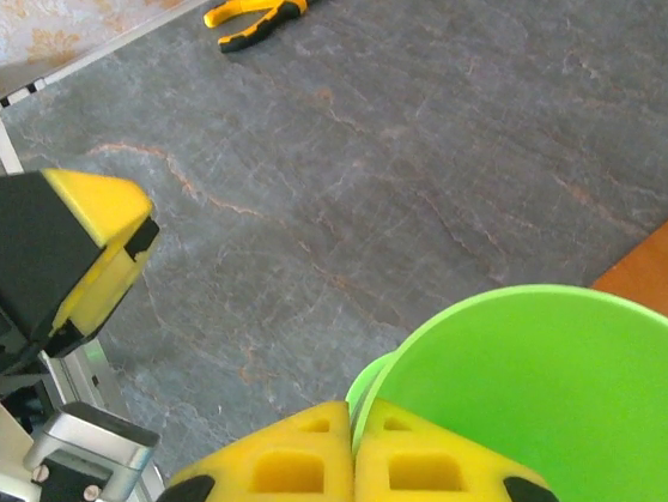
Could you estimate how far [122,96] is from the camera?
18.03 inches

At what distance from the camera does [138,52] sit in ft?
1.56

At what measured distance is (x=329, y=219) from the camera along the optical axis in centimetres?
39.2

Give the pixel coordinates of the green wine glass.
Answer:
(557, 387)

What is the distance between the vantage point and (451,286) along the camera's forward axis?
362 mm

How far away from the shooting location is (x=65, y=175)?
174 mm

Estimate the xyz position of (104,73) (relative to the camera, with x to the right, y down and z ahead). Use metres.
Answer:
(-0.226, -0.175, 0.470)

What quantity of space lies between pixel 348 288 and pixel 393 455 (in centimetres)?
30.0

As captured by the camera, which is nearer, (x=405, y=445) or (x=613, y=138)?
(x=405, y=445)

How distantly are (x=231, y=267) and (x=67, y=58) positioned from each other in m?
0.35

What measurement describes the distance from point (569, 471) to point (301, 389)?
247 mm

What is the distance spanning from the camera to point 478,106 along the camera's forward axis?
0.41 metres

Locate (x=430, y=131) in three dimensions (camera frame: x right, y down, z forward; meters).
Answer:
(0.086, -0.106, 0.410)

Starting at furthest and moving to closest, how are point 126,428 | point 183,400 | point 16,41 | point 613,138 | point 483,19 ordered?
point 16,41, point 483,19, point 613,138, point 183,400, point 126,428

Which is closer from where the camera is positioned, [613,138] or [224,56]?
[613,138]

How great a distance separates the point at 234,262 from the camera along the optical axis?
1.275 ft

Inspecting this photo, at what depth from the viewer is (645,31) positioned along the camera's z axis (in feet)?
1.38

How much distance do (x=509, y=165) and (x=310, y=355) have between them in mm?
228
